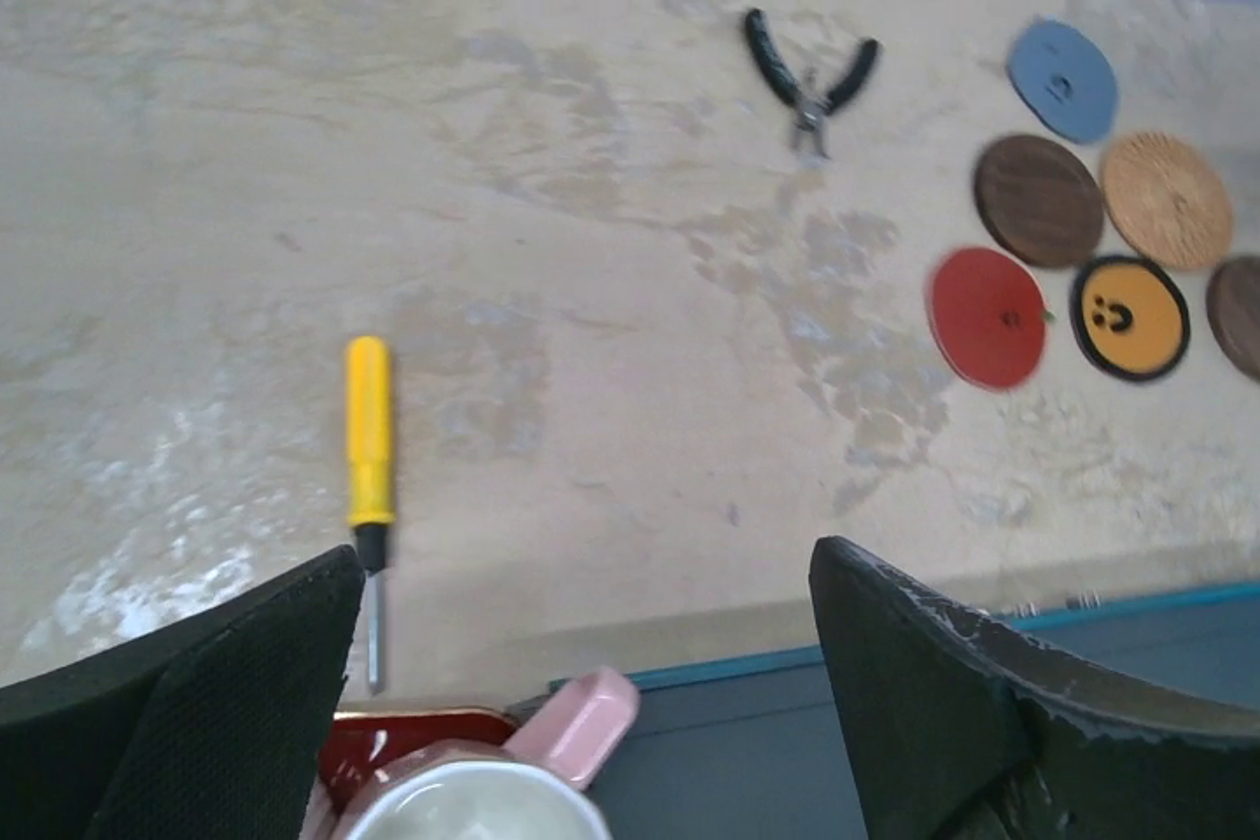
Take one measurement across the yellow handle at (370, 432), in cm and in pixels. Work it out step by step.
Real size ≈ 7.9 cm
Endpoints: (370, 336), (370, 522)
Apparent size = 522 - 336 = 186 px
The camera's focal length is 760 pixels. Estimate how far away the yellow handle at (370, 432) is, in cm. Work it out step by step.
Depth = focal length * real size / apparent size = 760 * 7.9 / 186 = 32.3 cm
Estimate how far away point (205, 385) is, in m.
0.314
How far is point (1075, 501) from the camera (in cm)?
40.8
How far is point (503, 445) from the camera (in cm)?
33.9
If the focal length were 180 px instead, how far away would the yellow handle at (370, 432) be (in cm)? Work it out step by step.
Depth = focal length * real size / apparent size = 180 * 7.9 / 186 = 7.6 cm
